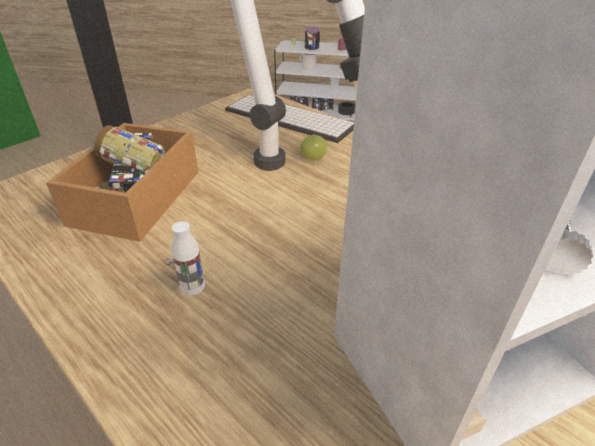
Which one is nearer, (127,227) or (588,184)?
(588,184)

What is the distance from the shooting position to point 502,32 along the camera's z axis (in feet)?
1.013

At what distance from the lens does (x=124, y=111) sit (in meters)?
2.513

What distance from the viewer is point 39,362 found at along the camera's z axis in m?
1.711

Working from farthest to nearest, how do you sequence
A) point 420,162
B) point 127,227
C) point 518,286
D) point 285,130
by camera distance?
point 285,130 > point 127,227 > point 420,162 > point 518,286

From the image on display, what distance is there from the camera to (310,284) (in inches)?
33.66

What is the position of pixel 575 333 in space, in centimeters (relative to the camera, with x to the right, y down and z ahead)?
(42.6, 16.9, 69.9)

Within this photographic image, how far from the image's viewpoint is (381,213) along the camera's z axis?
51.3cm

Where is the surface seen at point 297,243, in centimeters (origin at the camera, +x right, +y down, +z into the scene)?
(-0.1, 4.5, 95.0)

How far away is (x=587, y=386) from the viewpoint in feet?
2.223

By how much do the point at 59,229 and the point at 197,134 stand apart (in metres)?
0.529

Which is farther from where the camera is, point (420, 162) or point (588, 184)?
point (588, 184)

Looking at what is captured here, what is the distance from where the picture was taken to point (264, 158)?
116.8 cm

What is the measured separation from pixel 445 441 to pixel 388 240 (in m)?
0.242

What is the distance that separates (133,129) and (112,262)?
406mm

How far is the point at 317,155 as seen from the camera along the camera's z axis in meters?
1.191

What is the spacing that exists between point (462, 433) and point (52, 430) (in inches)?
59.87

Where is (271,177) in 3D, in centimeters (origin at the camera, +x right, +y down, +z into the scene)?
(-6.8, -12.2, 116.1)

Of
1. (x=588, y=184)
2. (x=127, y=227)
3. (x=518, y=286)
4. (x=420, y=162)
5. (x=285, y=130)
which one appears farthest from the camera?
(x=285, y=130)

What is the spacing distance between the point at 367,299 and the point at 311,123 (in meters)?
0.878

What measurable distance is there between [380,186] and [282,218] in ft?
1.758

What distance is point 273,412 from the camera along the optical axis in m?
0.651
